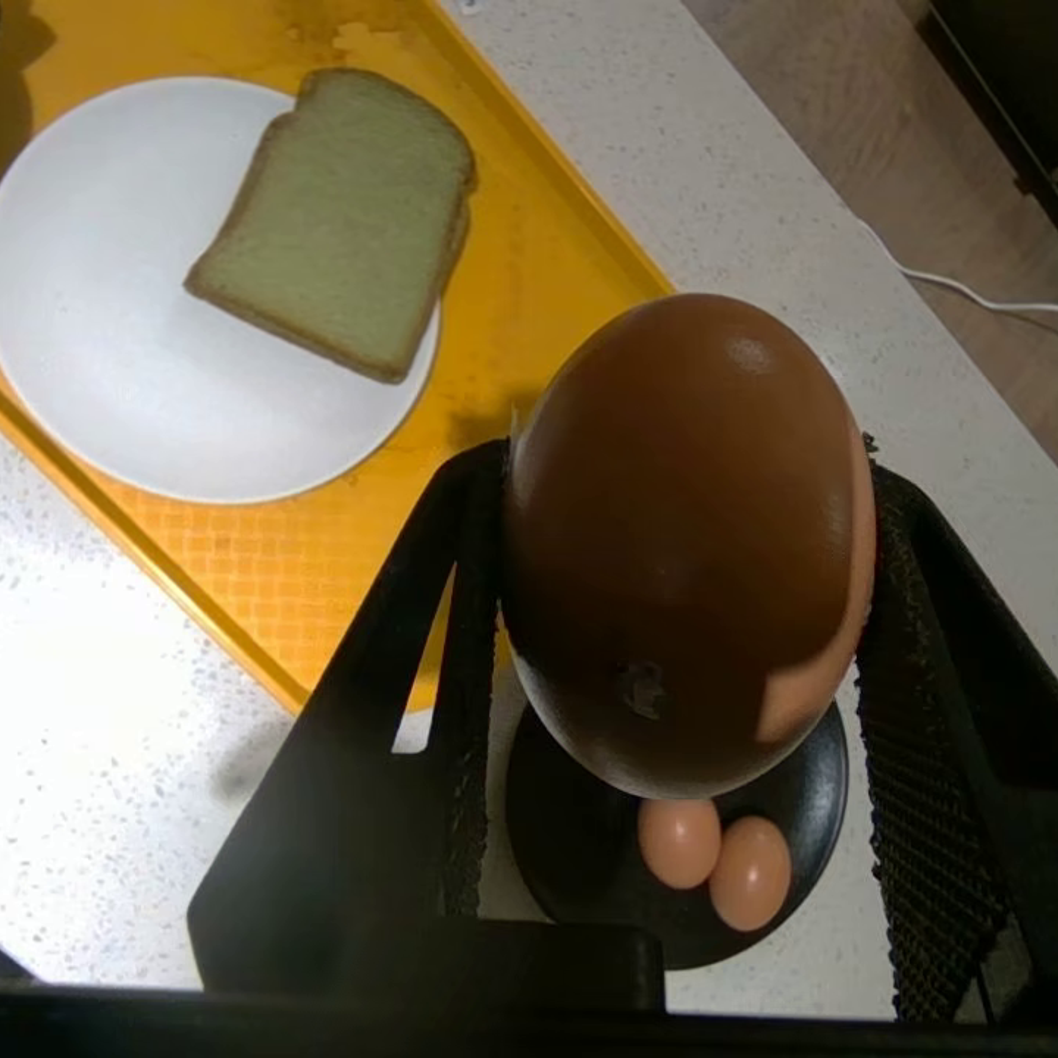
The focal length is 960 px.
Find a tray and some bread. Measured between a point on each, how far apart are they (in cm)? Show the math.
Tray: pixel (288, 565), depth ≈ 45.6 cm
Bread: pixel (341, 219), depth ≈ 43.6 cm
Offset across the image ≈ 16.1 cm
Depth offset = 45.6 - 43.6 = 2.0 cm
Total distance = √(offset across the image² + depth offset²) = √(16.1² + 2.0²) = 16.2 cm
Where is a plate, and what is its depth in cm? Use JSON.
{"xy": [112, 340], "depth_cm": 43.6}
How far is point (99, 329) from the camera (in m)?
0.43
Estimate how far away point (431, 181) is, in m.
0.45
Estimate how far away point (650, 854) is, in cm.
44.3
